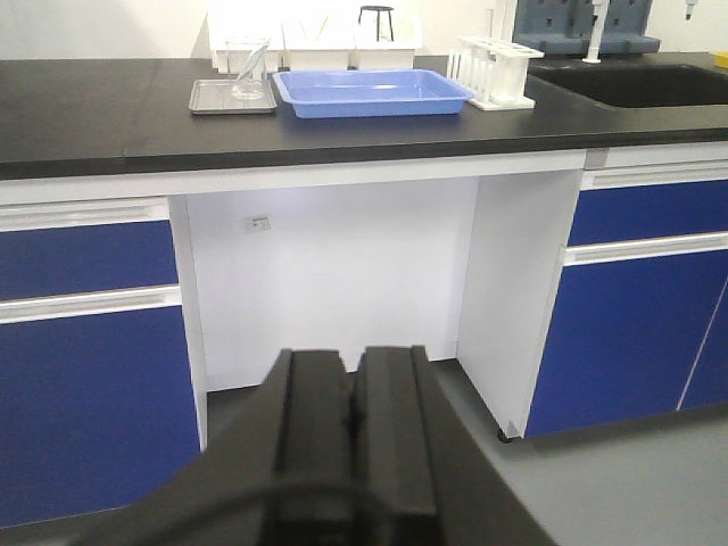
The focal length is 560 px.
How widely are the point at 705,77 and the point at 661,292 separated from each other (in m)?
0.66

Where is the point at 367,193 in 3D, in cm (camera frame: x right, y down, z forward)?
(4.4, -12.0, 125.5)

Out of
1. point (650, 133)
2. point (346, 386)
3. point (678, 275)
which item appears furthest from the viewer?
point (678, 275)

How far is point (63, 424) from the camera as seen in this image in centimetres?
91.4

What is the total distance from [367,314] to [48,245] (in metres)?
0.80

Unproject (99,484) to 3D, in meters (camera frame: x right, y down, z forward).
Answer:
(-0.435, 0.416, 0.987)

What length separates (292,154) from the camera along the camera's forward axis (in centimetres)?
78.5

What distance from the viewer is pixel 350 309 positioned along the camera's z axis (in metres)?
1.39

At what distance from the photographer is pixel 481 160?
86.1cm

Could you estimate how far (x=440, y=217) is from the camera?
1.33 metres

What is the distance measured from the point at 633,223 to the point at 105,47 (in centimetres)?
121.9

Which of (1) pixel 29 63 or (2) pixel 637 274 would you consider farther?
(1) pixel 29 63

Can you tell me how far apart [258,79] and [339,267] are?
0.49 meters

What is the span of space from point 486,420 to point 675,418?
45.9cm

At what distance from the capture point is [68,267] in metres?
0.80

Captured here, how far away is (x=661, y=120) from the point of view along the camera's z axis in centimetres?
96.2

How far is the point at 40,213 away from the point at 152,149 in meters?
0.17

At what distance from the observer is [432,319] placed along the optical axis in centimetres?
146.3

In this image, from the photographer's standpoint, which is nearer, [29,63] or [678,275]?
[678,275]

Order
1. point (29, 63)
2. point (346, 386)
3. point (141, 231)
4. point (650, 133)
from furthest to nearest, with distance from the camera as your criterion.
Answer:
point (29, 63)
point (650, 133)
point (141, 231)
point (346, 386)

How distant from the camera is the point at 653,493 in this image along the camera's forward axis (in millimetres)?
1165

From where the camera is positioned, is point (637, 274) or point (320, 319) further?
point (320, 319)

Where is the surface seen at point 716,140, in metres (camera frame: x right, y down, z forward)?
(0.613, -0.178, 0.934)
